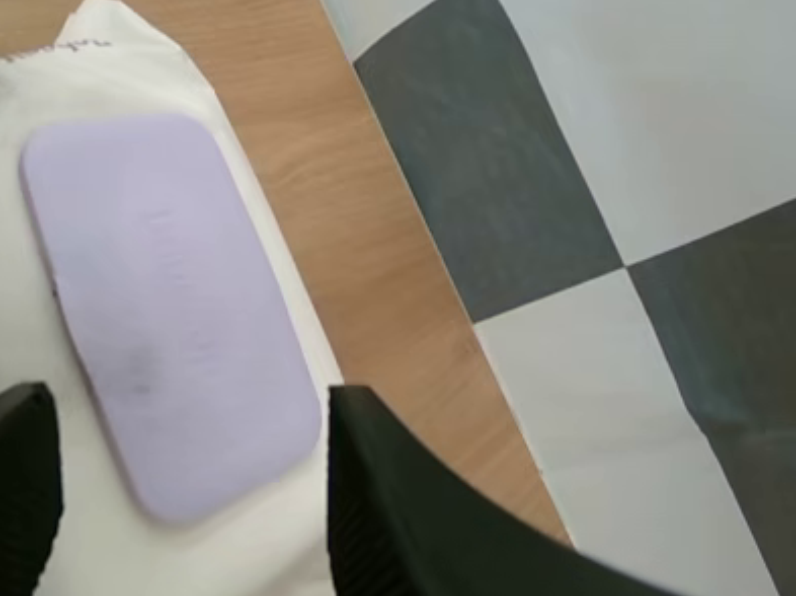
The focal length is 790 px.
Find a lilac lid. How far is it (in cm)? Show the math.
Pixel: (171, 313)
Endpoints: (102, 123), (243, 494)
Size in the image = sqrt((243 - 102)^2 + (494 - 123)^2) = 397 px
Actual size ≈ 10.8 cm
Depth = focal length * actual size / size in the image = 790 * 10.8 / 397 = 21.5 cm
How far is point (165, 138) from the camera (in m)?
0.23
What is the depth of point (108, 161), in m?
0.22
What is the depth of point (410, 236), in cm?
40.4
